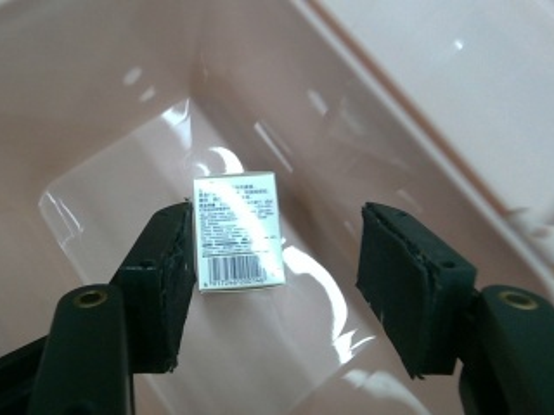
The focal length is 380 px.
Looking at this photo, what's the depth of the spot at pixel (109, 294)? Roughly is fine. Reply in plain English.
Maybe 7cm.
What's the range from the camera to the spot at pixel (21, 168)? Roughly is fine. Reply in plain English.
That's 20cm.
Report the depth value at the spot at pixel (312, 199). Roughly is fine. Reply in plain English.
Around 25cm.
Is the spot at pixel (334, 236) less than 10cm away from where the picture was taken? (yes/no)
no
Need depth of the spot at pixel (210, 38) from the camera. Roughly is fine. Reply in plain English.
22cm from the camera.
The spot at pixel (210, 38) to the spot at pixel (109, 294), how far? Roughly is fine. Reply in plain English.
approx 20cm
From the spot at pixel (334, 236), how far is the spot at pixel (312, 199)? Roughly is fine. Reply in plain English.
Around 3cm, point to point.
